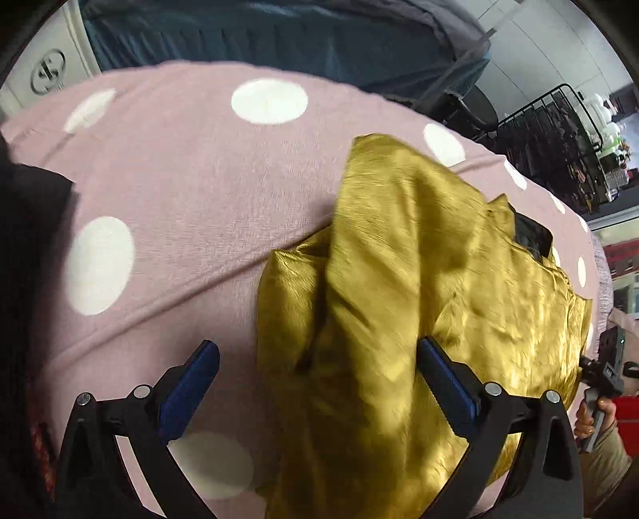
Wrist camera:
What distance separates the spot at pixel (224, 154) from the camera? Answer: 16 cm.
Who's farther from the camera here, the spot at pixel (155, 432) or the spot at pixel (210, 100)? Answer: The spot at pixel (210, 100).
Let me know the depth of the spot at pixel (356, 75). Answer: 55 cm.
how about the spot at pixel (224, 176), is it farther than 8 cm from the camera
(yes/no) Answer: Yes.
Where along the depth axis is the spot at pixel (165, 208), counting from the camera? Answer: 14 cm.
